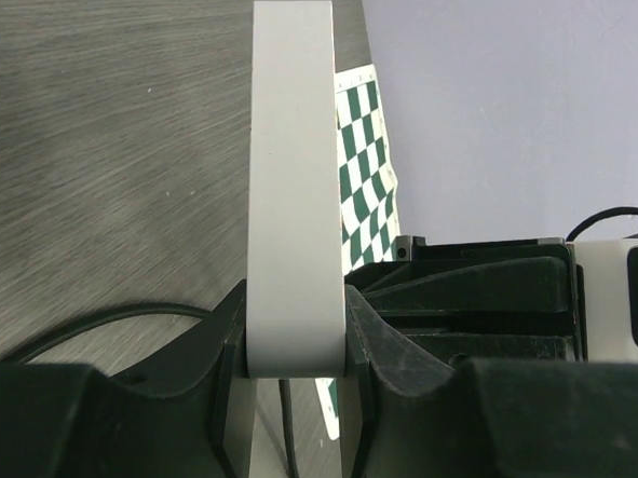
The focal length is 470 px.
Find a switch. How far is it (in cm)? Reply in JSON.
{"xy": [294, 178], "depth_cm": 11.9}
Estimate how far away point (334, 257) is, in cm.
11.2
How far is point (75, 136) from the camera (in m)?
0.22
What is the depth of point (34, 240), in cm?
20.0
